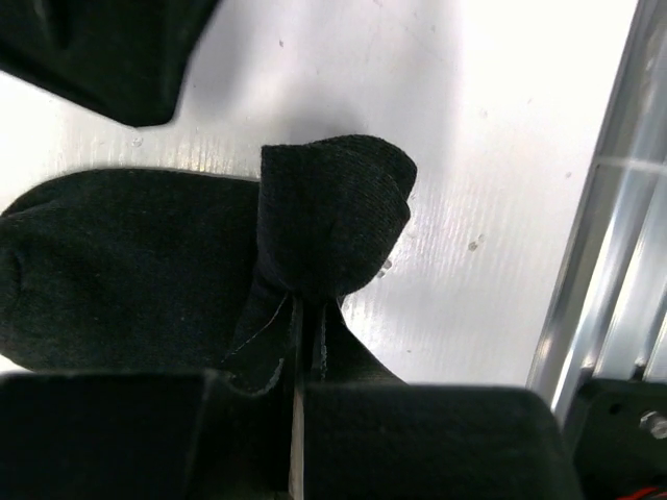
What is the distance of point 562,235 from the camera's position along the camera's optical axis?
0.183 meters

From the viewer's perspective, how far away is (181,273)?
15.2 cm

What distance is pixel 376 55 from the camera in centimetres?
15.3

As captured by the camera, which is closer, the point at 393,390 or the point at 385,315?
the point at 393,390

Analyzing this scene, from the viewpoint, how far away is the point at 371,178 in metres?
0.118

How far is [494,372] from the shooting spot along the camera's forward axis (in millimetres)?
196

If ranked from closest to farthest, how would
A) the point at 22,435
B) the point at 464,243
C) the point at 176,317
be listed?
1. the point at 22,435
2. the point at 176,317
3. the point at 464,243

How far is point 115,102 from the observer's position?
0.087 meters

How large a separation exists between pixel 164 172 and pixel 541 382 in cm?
19.8

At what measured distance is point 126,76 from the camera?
0.270 ft

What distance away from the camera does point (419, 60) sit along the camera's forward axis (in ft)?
0.511

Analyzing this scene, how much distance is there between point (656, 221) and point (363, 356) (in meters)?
0.176

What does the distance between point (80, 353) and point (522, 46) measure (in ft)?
0.689

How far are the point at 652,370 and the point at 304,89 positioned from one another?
219mm

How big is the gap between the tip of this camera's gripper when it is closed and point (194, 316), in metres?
0.047

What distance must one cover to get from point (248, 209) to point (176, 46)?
0.254 feet

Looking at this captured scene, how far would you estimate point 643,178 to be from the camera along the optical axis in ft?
0.588

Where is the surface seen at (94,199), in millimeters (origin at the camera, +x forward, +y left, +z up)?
(146, 86, 19)

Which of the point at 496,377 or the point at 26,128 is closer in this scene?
the point at 26,128

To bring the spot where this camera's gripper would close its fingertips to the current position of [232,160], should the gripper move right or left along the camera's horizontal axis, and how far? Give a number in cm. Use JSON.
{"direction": "left", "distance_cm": 3.2}

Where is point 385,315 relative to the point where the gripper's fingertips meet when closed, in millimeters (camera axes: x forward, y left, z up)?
(31, -29, -10)

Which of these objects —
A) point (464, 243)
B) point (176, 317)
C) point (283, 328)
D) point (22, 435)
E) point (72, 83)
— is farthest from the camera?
point (464, 243)

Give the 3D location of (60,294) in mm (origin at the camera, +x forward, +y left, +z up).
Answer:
(148, 99, -15)

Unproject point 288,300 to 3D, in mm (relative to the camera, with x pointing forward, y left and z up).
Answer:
(133, 14, -16)

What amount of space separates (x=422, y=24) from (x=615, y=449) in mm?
223

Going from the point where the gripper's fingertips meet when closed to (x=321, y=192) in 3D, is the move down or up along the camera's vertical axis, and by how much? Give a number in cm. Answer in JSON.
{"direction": "up", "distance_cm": 3.5}

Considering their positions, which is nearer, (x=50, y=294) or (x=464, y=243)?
(x=50, y=294)
